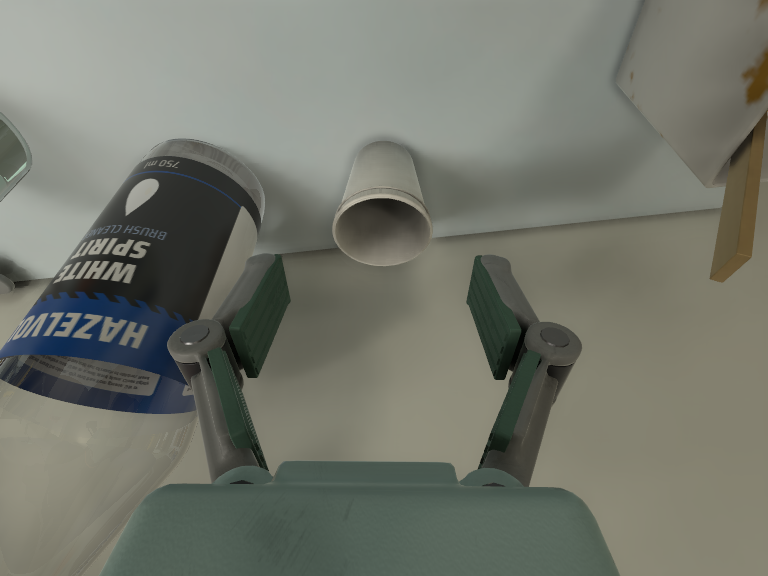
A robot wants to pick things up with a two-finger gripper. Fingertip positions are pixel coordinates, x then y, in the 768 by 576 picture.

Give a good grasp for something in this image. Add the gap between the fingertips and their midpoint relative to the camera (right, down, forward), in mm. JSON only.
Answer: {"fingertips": [[319, 196], [447, 198]], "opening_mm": 76, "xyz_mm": [0, -53, 195]}

